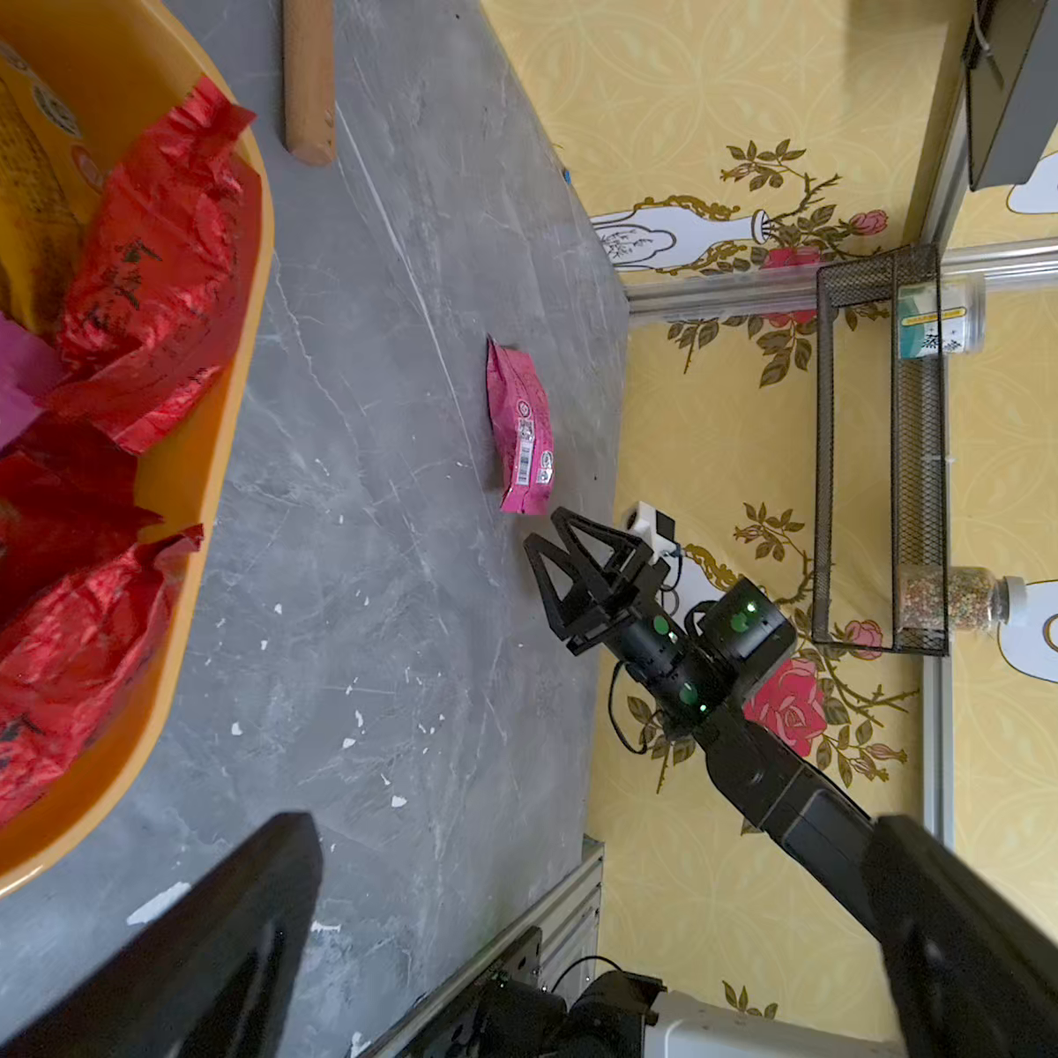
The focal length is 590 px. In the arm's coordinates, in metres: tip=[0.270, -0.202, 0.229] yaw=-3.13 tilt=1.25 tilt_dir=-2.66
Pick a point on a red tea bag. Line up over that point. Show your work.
Red tea bag: pixel (23, 711)
Going straight down, the gripper lands at: (61, 734)
Offset right in the picture ≈ -0.005 m
Offset up in the picture ≈ 0.006 m
Picture right, in the arm's axes = (cos(yaw), sin(yaw)) = (cos(-3.13), sin(-3.13)) = (-1.000, -0.012)
Picture up, in the arm's axes = (-sin(yaw), cos(yaw)) = (0.012, -1.000)
Move = offset right · picture right + offset up · picture up = -0.005 · (-1.000, -0.012) + 0.006 · (0.012, -1.000) = (0.005, -0.006) m
New position = tip + move = (0.270, -0.202) + (0.005, -0.006) = (0.275, -0.208) m
Distance to move = √(0.005² + (-0.006)²) = 0.008 m
Lined up already (within 0.02 m)? 0.008 < 0.02, so yes
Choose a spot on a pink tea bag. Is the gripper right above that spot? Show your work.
Pink tea bag: pixel (522, 431)
Going straight down, the gripper lands at: (61, 734)
Offset right in the picture ≈ 0.345 m
Offset up in the picture ≈ 0.103 m
Picture right, in the arm's axes = (cos(yaw), sin(yaw)) = (cos(-3.13), sin(-3.13)) = (-1.000, -0.012)
Picture up, in the arm's axes = (-sin(yaw), cos(yaw)) = (0.012, -1.000)
Move = offset right · picture right + offset up · picture up = 0.345 · (-1.000, -0.012) + 0.103 · (0.012, -1.000) = (-0.344, -0.107) m
New position = tip + move = (0.270, -0.202) + (-0.344, -0.107) = (-0.074, -0.309) m
Distance to move = √((-0.344)² + (-0.107)²) = 0.360 m
Lined up (within 0.02 m)? 0.360 ≥ 0.02, so no
